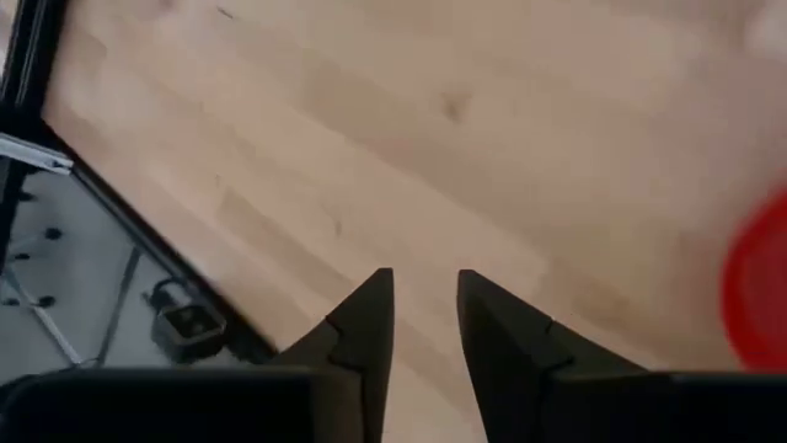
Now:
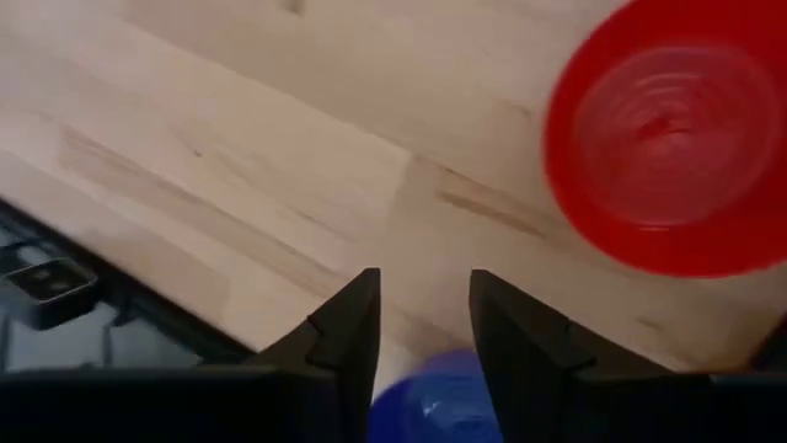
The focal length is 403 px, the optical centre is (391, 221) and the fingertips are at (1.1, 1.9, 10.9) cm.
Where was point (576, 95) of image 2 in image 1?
[748, 248]
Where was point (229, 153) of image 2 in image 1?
[367, 229]
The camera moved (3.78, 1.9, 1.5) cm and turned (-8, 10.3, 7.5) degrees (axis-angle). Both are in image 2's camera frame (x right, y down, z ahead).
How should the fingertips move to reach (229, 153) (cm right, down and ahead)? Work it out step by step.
In image 1: (367, 229)
Lens distortion: small
Without the rotation = (367, 229) rotated by (8, -10.3, -7.5) degrees = (290, 180)
Disparity in x = 290 - 229 = 61 px
Pixels from centre = 290 - 391 = -101 px
Depth = (focal length × move right - pixels from centre × move ahead) / disparity = (403 × 3.78 - (-101) × 1.5) / 61 = (1523.34 - (-151.5)) / 61 = 1674.84 / 61 = 27.5 cm
Right of the camera = (x - centre x) × depth / focal length = (229 - 391) × 27.5 / 403 = -11.1 cm
Down from the camera = (y - centre y) × depth / focal length = (153 - 221) × 27.5 / 403 = -4.6 cm
Offset = (right, down, depth) - fingertips = (-11.1, -4.6, 27.5) - (1.1, 1.9, 10.9) = (-12.2, -6.5, 16.6) cm
Between the fingers? no
